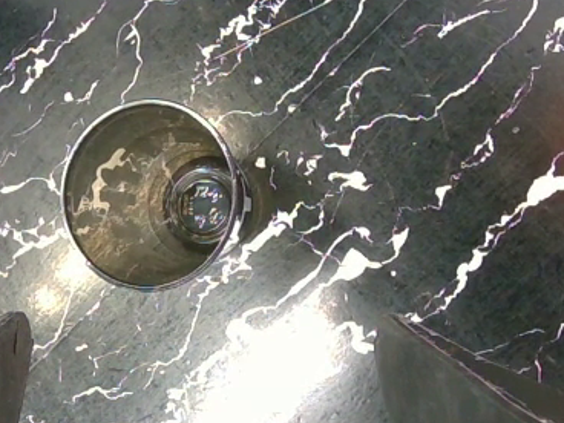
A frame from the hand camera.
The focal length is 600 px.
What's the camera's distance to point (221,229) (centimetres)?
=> about 36.3 cm
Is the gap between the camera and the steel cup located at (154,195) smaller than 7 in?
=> no
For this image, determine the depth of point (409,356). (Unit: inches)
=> about 4.9 in
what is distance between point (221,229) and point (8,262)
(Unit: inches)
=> about 6.0 in
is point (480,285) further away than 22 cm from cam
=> yes
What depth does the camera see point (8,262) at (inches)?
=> about 15.3 in
